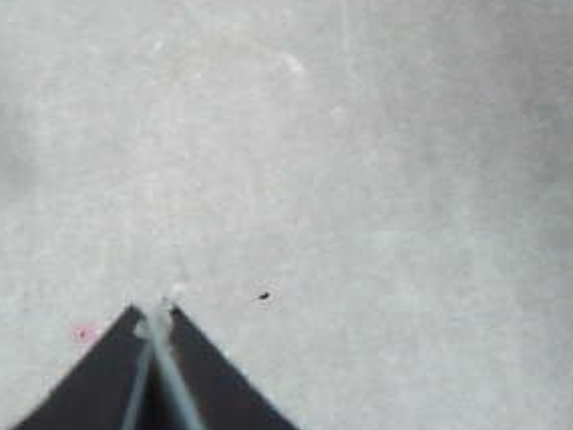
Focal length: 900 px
<question>please estimate depth for the spot at (220,238)</question>
<answer>45.3 cm</answer>
<question>i need the depth for the spot at (101,376)</question>
<answer>10.4 cm</answer>
<question>how far between the spot at (135,220) and the spot at (497,83)</question>
<answer>19.7 cm</answer>
<question>Could you estimate how far the spot at (497,83) is from the camera?</question>
<answer>47.7 cm</answer>
<question>For the log: distance between the spot at (298,306) and the spot at (101,376)?</question>
<answer>34.3 cm</answer>
<question>Let me know the depth of the spot at (135,220).</question>
<answer>45.4 cm</answer>
<question>Tell me the distance from the viewpoint to the spot at (471,135).</question>
<answer>47.0 cm</answer>
